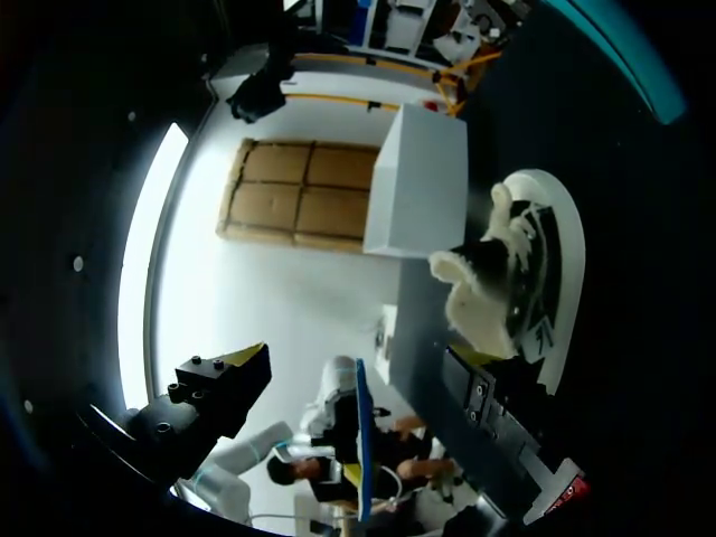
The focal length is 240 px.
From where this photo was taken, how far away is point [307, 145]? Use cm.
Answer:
Its depth is about 158.9 cm.
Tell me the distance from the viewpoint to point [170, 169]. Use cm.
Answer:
Its depth is about 133.0 cm.
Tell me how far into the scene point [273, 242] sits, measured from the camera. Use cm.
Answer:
Around 152.7 cm.
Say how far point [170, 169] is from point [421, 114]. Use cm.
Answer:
Roughly 193.4 cm.
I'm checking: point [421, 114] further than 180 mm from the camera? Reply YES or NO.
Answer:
YES
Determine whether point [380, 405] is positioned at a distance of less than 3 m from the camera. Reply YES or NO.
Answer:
YES
